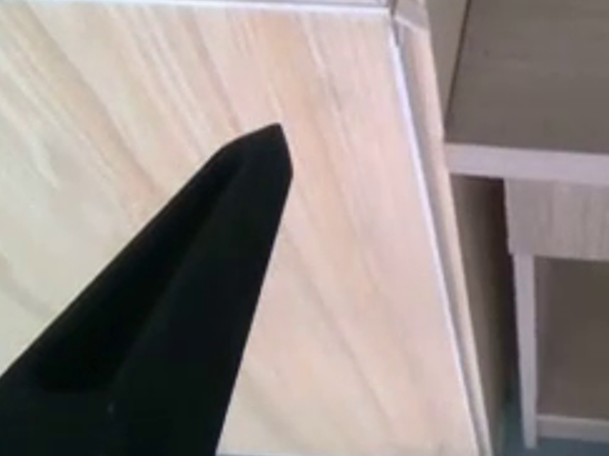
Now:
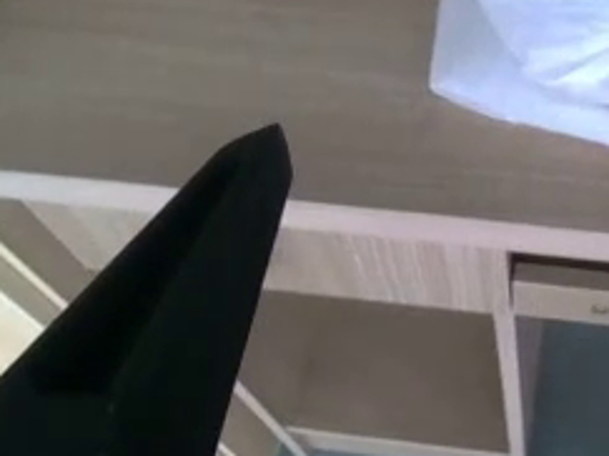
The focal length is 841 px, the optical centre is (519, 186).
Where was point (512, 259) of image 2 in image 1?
out of view
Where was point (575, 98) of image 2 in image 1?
out of view
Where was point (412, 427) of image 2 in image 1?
out of view
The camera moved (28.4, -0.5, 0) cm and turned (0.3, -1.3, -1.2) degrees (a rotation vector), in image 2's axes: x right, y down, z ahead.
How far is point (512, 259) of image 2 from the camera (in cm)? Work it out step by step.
In image 1: out of view, so can't triangulate
Depth ≈ 47.5 cm
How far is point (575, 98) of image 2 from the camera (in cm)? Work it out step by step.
In image 1: out of view, so can't triangulate
Depth ≈ 37.0 cm
